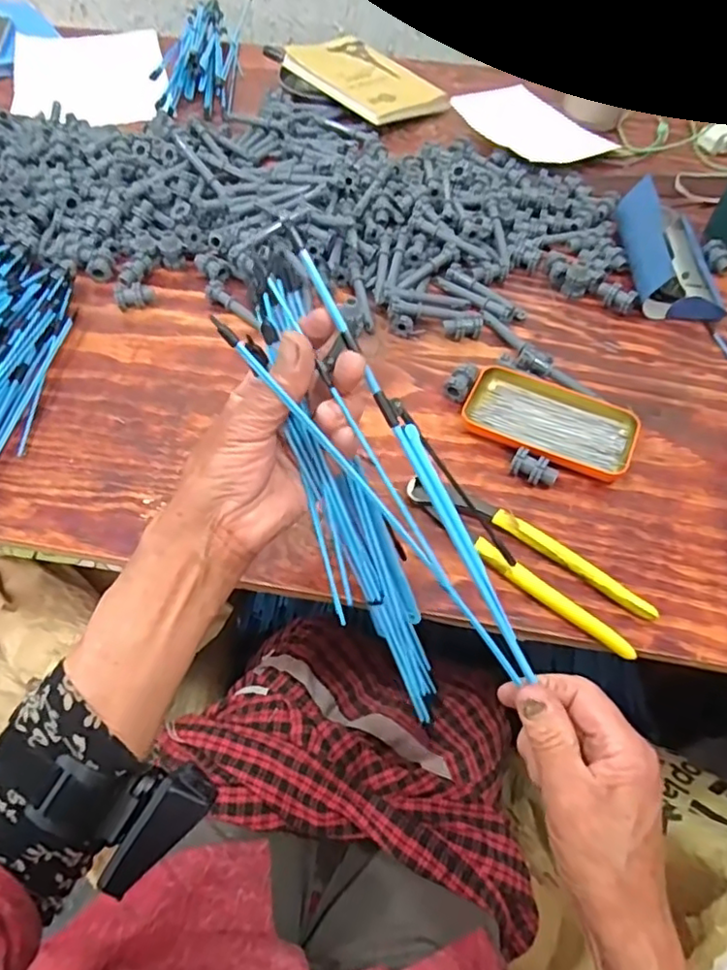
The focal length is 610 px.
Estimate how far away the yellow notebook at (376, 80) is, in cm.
86.4
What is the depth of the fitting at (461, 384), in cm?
55.8
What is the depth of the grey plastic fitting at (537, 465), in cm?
50.5
